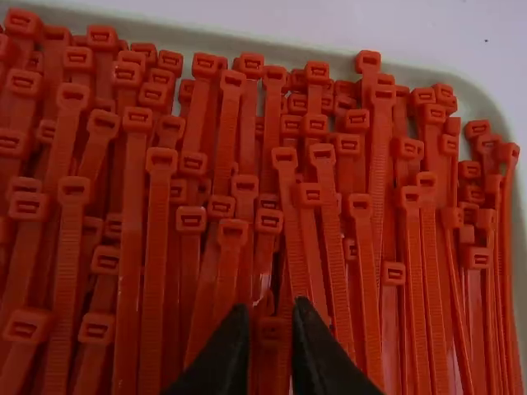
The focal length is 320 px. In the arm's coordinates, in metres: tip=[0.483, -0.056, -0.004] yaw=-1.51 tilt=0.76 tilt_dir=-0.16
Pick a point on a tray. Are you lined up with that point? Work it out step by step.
Tray: pixel (187, 40)
Spot straight below the gripper: (268, 316)
Error right in the picture ≈ -0.031 m
Error up in the picture ≈ 0.101 m
Picture right, in the arm's axes = (cos(yaw), sin(yaw)) = (cos(-1.51), sin(-1.51)) = (0.061, -0.998)
Picture up, in the arm's axes = (-sin(yaw), cos(yaw)) = (0.998, 0.061)
Move = error right × picture right + error up × picture up = -0.031 × (0.061, -0.998) + 0.101 × (0.998, 0.061) = (0.099, 0.037) m
Target = tip + move = (0.483, -0.056) + (0.099, 0.037) = (0.582, -0.019) m
Distance to move = √(0.099² + 0.037²) = 0.106 m
Lined up (within 0.02 m)? 0.106 ≥ 0.02, so no
